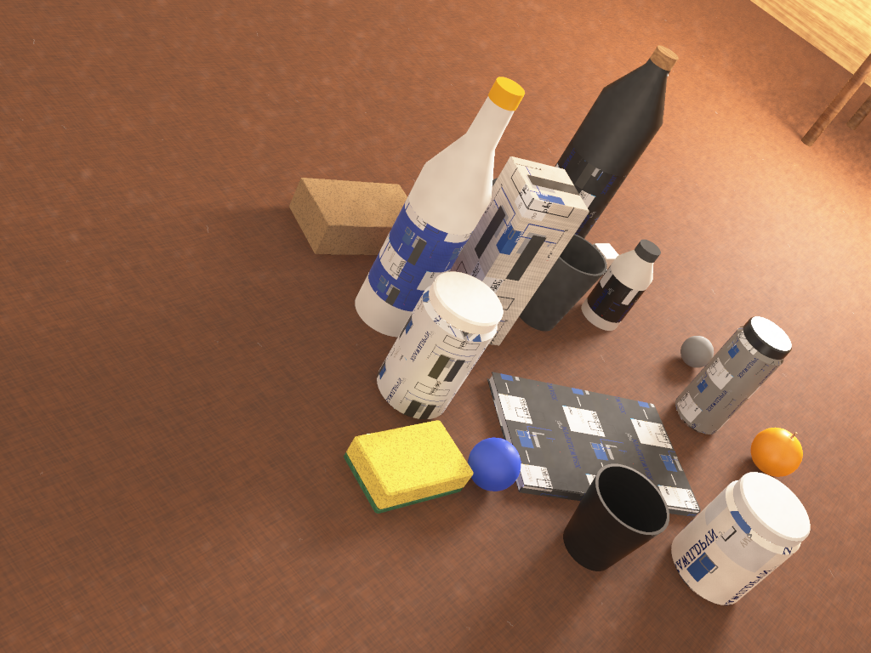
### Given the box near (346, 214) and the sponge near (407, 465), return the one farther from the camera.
the box

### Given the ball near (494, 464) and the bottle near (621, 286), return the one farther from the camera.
the bottle

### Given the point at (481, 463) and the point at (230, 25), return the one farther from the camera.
the point at (230, 25)

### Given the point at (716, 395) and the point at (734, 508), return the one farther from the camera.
the point at (716, 395)

